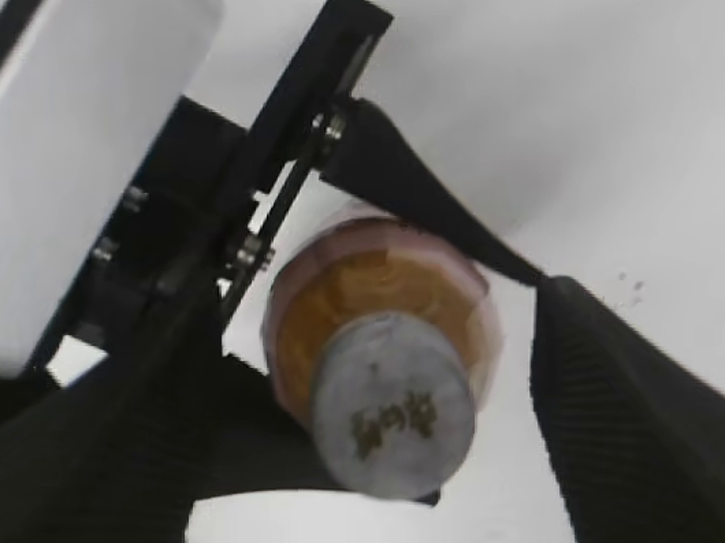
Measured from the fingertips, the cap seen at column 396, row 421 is 0.016 meters away.
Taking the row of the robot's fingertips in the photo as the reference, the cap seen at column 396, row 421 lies below it.
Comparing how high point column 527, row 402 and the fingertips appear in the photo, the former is lower.
